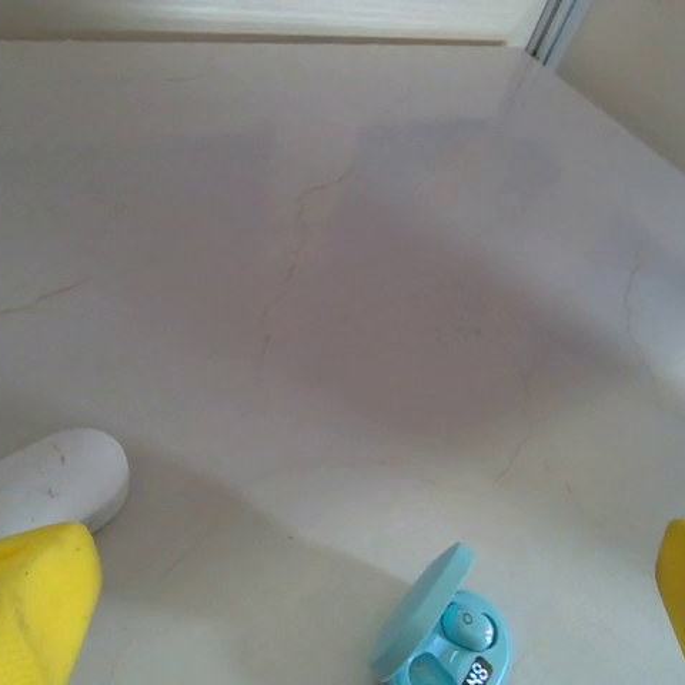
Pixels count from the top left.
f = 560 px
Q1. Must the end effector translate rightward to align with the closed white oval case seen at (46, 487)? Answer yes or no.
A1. No.

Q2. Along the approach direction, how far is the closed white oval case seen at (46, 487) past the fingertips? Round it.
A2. Approximately 10 centimeters.

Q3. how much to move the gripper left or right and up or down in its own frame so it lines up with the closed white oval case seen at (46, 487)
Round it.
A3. Left: 12 centimeters, then down: 7 centimeters.

